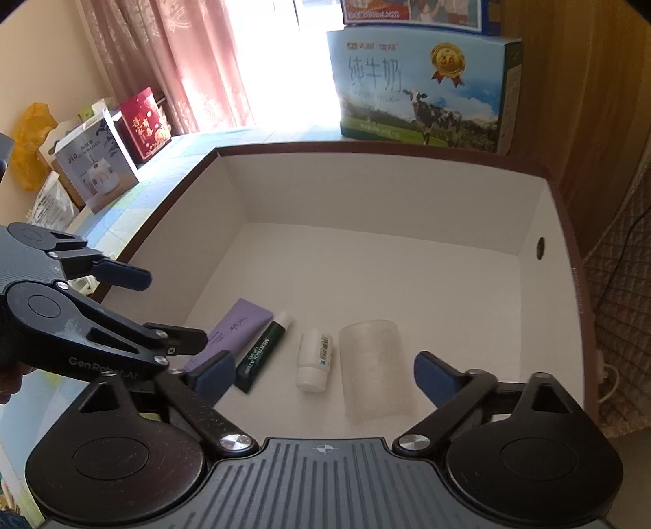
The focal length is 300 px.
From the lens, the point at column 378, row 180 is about 27.7 cm away.
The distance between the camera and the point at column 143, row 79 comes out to 131.5 cm.
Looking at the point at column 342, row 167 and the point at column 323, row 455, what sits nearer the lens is the point at column 323, row 455.
